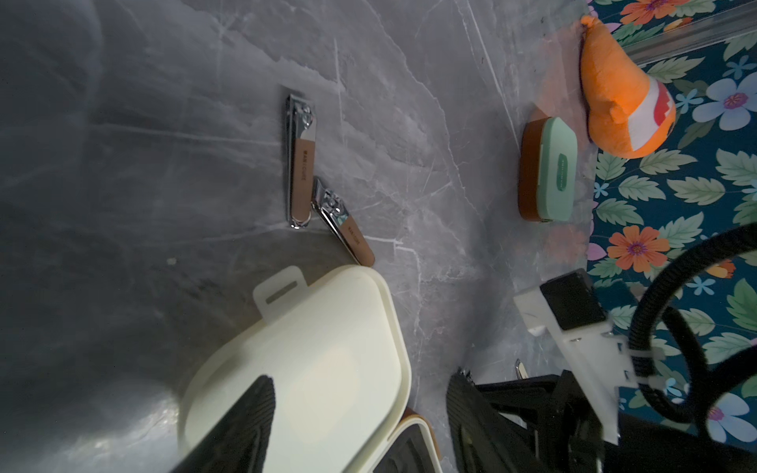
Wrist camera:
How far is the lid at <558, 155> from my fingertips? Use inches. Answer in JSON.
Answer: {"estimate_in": 13.4}
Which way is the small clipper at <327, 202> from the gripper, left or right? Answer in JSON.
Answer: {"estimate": "left"}
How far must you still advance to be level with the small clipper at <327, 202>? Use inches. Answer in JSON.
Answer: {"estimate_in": 2.6}
